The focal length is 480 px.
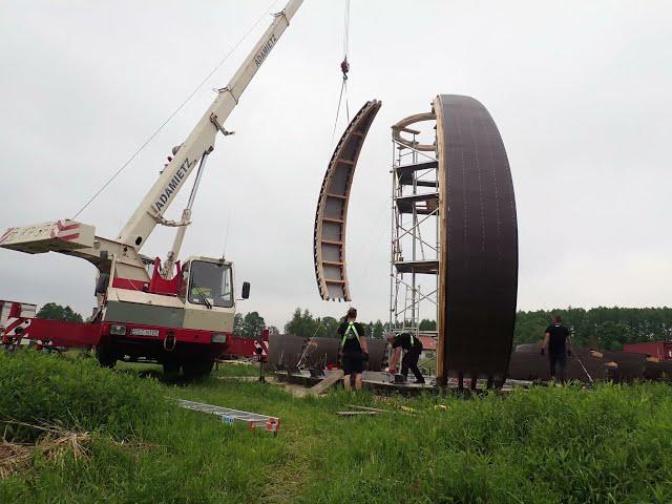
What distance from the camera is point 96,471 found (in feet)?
12.8

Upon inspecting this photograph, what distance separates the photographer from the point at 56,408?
188 inches

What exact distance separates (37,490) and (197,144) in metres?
11.4

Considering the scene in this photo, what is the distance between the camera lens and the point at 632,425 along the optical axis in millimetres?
3910

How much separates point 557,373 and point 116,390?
9.68 meters

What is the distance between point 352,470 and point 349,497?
65cm

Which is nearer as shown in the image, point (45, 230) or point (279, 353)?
point (45, 230)

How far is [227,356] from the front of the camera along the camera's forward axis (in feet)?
47.9

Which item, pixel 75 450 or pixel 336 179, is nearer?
pixel 75 450

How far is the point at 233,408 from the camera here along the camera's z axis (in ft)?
24.8

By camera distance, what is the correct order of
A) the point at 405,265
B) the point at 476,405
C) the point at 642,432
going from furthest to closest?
the point at 405,265
the point at 476,405
the point at 642,432

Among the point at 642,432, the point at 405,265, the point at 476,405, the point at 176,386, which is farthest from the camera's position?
the point at 405,265

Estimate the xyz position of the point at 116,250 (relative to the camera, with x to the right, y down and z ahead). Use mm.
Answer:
(-5240, -38, 11445)

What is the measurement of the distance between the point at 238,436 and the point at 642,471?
3.87m

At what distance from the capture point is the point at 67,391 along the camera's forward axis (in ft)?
16.3

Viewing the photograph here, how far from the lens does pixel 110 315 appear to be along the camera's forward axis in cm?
987

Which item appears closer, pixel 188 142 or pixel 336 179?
pixel 188 142

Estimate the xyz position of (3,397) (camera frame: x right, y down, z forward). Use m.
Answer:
(-3.23, 1.41, 4.67)

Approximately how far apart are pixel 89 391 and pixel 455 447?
378cm

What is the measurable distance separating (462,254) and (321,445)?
5.00 metres

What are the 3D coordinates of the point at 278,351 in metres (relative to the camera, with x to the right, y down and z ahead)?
(-2.26, 3.93, 19.02)

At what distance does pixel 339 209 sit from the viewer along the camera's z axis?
18.6 metres

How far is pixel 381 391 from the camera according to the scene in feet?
32.7
